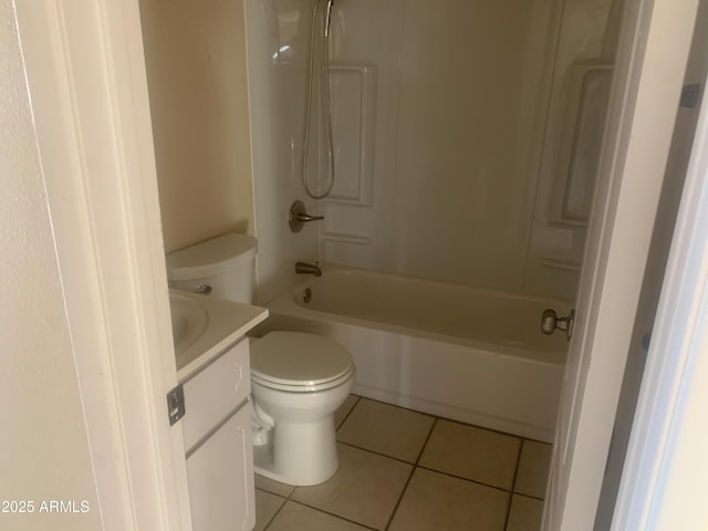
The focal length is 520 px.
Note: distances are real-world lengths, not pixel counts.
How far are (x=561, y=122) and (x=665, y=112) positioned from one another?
1.94 metres

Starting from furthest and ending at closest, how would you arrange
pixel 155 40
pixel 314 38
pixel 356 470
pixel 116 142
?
pixel 314 38, pixel 356 470, pixel 155 40, pixel 116 142

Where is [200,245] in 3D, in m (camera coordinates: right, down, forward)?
(-0.57, -0.08, 1.95)

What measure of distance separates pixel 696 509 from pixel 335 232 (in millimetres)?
2588

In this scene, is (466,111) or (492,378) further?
(466,111)

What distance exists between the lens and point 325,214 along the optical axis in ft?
9.94

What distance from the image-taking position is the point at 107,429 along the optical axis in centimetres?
81

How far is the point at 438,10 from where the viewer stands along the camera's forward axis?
252 cm

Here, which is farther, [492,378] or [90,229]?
[492,378]

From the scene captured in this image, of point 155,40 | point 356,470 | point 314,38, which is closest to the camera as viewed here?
point 155,40

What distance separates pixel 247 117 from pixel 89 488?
1645 mm

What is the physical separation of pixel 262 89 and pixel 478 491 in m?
1.84

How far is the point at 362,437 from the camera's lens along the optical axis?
2199mm

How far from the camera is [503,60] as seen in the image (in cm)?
248

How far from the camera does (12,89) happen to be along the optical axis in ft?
2.16

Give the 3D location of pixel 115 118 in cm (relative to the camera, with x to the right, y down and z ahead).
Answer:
(-31, -19, 67)

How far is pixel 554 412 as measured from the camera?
2135 millimetres

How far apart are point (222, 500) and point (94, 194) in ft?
3.31

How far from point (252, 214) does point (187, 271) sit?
0.66 meters

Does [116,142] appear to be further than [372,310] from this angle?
No

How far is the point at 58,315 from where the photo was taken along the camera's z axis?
0.77 m

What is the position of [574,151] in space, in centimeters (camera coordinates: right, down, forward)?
(104, -54, 246)

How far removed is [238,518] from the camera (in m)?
1.50
